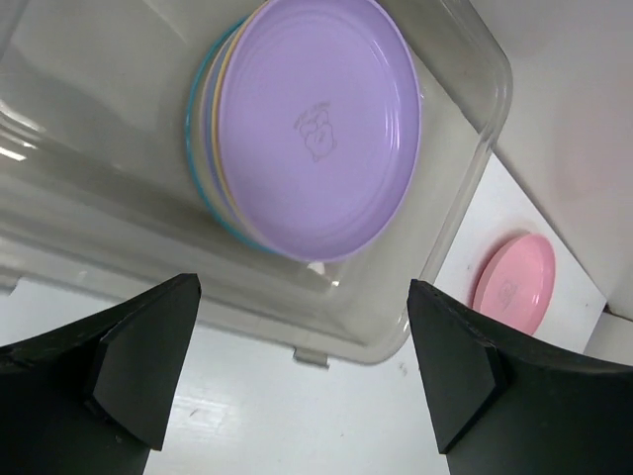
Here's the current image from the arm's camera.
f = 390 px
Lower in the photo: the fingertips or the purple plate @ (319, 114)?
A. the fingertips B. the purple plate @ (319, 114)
A. the fingertips
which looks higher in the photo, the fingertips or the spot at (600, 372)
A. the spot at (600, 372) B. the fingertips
B. the fingertips
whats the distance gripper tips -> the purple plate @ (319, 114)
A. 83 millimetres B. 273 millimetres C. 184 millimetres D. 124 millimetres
C. 184 millimetres
